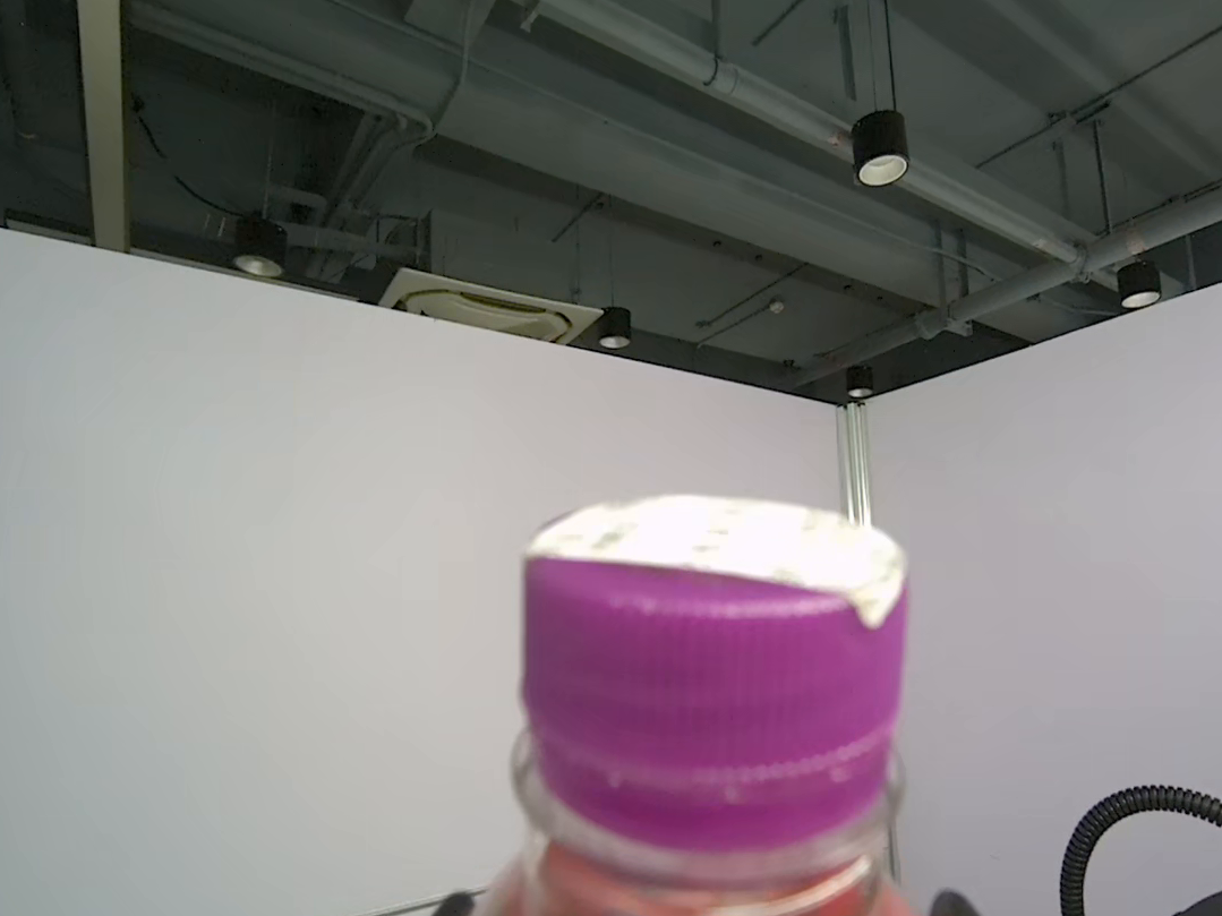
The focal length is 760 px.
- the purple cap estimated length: 0.03 metres.
